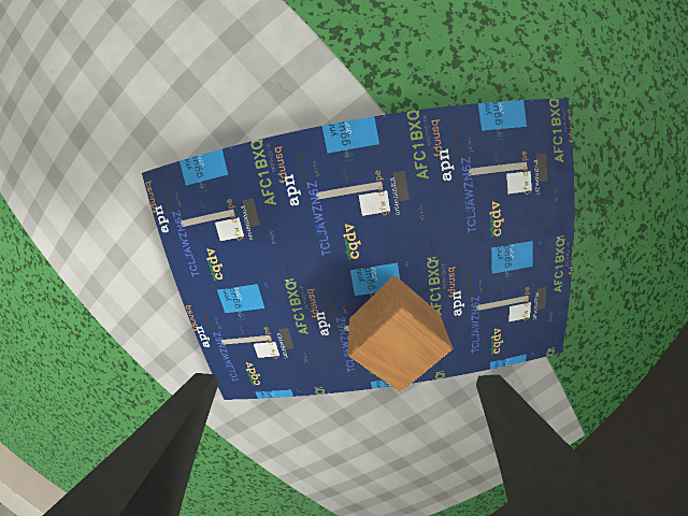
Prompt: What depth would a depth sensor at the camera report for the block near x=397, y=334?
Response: 13.7 centimeters

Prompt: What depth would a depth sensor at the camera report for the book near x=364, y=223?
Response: 15.3 centimeters

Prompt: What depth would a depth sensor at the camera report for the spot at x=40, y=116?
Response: 15.0 centimeters

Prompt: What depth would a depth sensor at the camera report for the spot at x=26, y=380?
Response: 23.1 centimeters

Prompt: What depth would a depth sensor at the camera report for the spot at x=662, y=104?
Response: 13.6 centimeters

